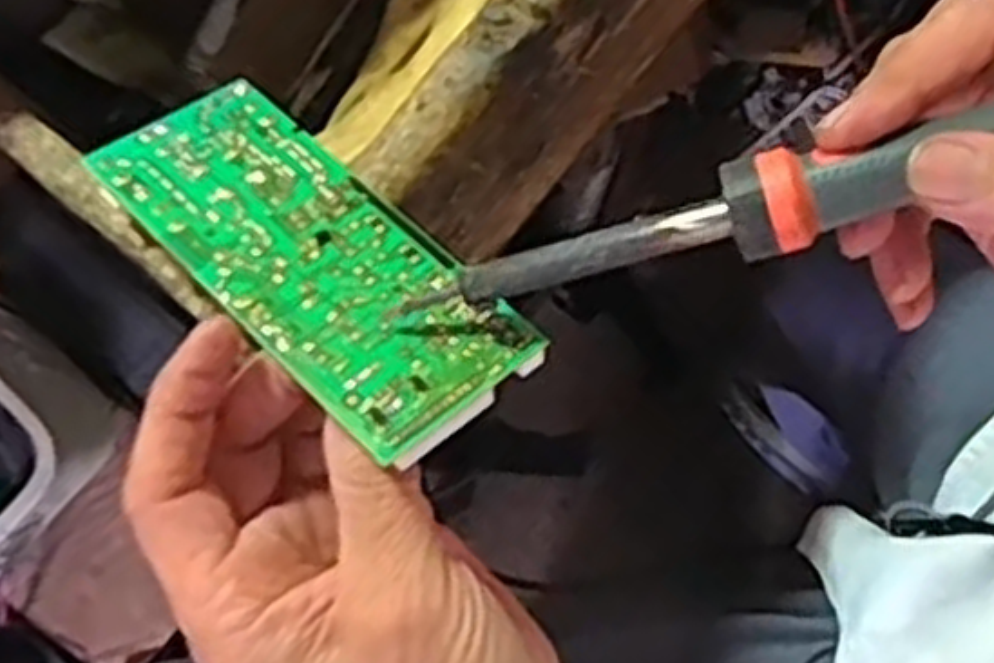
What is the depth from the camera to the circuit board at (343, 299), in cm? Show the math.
Opposite edges: (167, 113), (479, 417)
Actual size across the line of sight ≈ 12.3 cm
Apparent size = √((479 - 167)² + (417 - 113)²) = 436 px
Focal length ≈ 1240 px
Distance from the camera = focal length · actual size / apparent size = 1240 · 12.3 / 436 = 35.0 cm
